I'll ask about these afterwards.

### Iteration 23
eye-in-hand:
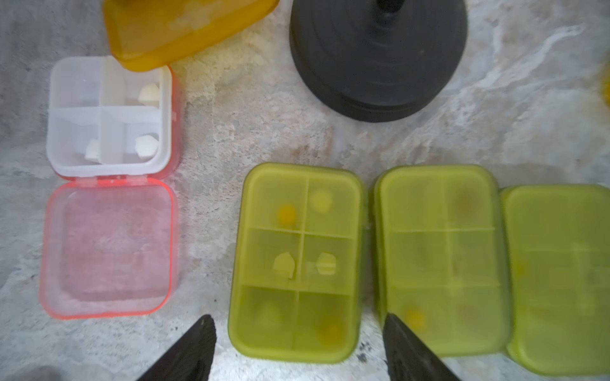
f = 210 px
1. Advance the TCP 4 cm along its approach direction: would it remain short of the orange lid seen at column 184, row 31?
yep

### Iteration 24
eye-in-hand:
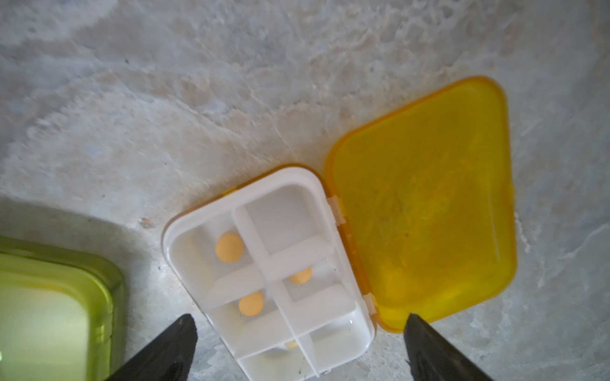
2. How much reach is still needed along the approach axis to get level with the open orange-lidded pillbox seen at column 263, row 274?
1.9 cm
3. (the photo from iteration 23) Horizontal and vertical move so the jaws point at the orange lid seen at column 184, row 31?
6.6 cm to the left; 11.6 cm up

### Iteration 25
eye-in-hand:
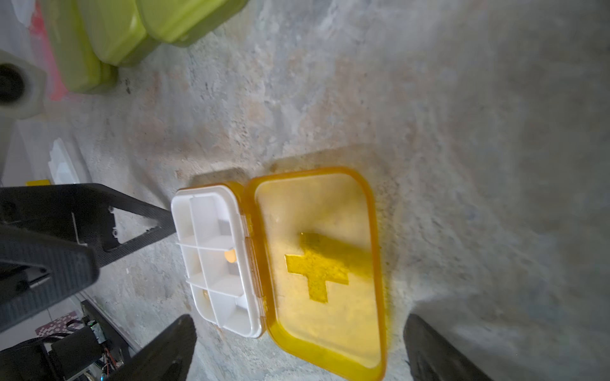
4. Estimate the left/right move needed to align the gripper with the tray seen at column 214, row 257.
5.8 cm to the left

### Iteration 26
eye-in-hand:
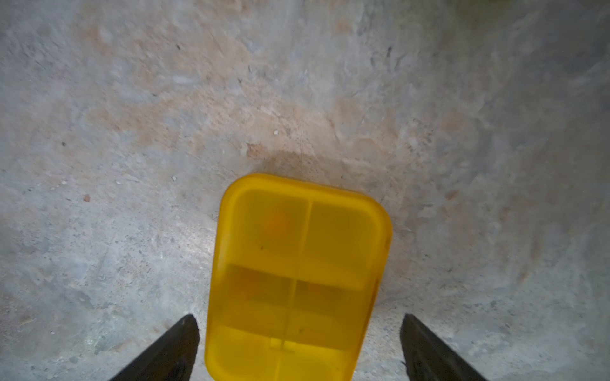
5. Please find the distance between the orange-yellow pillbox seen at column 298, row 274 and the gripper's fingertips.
2.2 cm
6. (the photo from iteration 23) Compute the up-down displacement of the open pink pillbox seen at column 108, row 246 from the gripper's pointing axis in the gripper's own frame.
0.5 cm up
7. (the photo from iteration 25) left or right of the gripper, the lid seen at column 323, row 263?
right
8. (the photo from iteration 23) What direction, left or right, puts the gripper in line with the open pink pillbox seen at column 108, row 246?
left
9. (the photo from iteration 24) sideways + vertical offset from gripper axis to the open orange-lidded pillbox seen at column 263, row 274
1.7 cm to the left; 0.9 cm up
